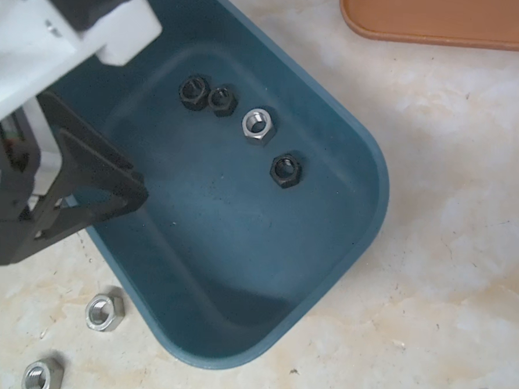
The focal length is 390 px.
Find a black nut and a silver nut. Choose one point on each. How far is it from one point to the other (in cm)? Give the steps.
Black nut: pixel (286, 170), depth: about 29.1 cm
Silver nut: pixel (42, 379), depth: about 29.0 cm
Offset in the image plane: about 23.2 cm
Depth offset = 29.1 - 29.0 = 0.1 cm
Distance = sqrt(offset in the image plane^2 + depth offset^2) = sqrt(23.2^2 + 0.1^2) = 23.2 cm
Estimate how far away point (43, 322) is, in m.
0.30
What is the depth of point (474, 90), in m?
0.28
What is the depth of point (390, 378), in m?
0.25
